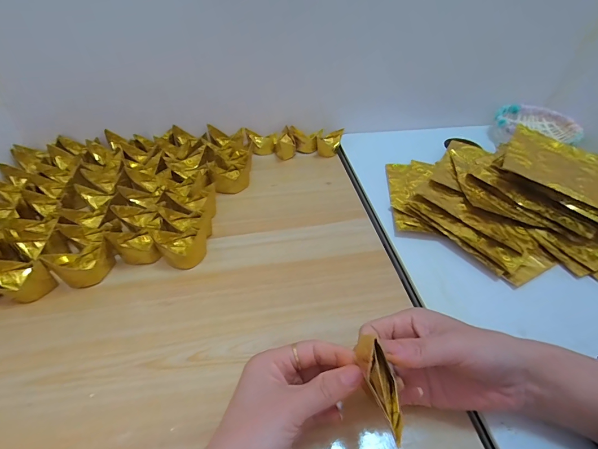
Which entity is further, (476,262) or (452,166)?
(452,166)

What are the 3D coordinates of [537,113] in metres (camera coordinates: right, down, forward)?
(0.424, -0.198, 0.579)

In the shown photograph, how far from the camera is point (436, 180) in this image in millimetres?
444

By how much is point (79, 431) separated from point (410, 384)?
254 millimetres

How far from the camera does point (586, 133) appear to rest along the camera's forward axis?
518 mm

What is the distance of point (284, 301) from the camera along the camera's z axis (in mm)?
330

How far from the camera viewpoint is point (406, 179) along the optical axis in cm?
45.9

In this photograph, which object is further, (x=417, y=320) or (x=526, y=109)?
(x=526, y=109)

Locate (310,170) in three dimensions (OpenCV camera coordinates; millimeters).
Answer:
(18, -83, 494)

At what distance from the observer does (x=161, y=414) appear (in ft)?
0.834

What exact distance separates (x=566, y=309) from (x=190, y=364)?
36.5 cm

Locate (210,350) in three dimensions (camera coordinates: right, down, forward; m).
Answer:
(-0.079, 0.112, 0.291)

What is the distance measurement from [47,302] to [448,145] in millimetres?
579

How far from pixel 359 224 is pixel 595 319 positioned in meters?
0.249

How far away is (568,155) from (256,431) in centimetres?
53.3

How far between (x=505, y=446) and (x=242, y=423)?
0.190 metres

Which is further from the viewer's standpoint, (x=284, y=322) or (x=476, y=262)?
(x=476, y=262)

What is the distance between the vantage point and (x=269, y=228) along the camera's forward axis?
40.8cm

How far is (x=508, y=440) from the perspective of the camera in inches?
9.28

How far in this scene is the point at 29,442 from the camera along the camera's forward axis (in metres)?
0.238

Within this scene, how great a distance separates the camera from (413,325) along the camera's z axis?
24.2 cm

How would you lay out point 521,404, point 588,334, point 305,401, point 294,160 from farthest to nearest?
point 294,160, point 588,334, point 521,404, point 305,401

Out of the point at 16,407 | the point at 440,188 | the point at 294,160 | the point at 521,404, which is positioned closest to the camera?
the point at 521,404
